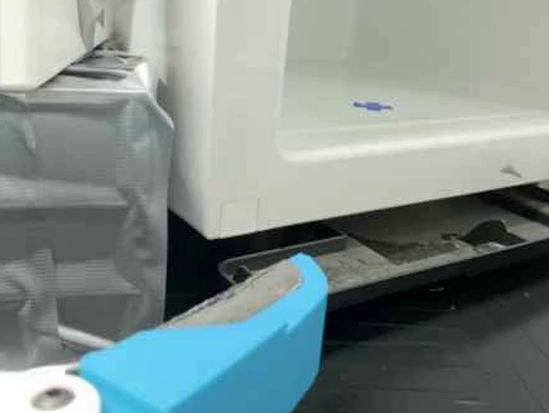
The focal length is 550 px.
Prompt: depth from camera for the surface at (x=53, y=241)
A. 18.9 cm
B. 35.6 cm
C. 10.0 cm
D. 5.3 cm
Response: A

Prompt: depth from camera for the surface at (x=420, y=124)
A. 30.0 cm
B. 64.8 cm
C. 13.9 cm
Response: A

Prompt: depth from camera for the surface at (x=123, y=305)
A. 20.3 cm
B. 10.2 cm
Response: A

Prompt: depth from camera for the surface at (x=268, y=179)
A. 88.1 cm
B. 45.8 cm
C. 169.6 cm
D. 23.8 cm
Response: D

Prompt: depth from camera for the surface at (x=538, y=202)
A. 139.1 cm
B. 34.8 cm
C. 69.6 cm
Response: B

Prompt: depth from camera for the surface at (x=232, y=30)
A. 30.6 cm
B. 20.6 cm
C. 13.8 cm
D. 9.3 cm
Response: B

